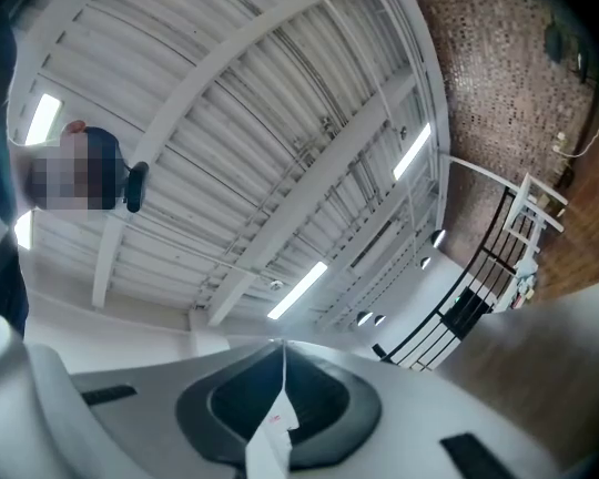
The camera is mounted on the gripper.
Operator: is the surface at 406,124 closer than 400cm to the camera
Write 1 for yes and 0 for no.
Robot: 1
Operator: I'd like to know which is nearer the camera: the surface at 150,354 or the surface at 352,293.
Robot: The surface at 150,354 is nearer.
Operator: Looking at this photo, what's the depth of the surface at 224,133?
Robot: Approximately 143cm.
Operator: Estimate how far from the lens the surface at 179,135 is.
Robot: Its depth is about 121cm.
